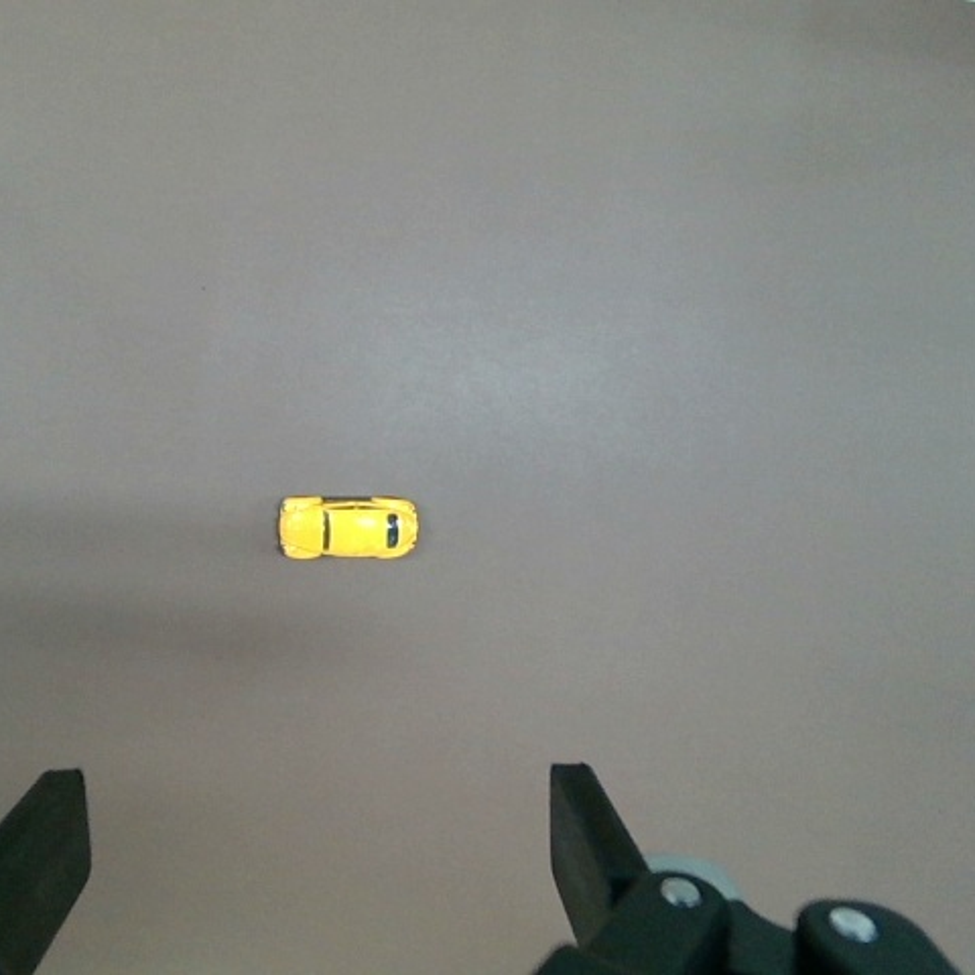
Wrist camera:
> is it lined up with the yellow beetle car within 14 mm or not
Reply YES or NO.
NO
> Going 200 mm along the direction the fingers point: short of the yellow beetle car still? Reply YES or NO.
YES
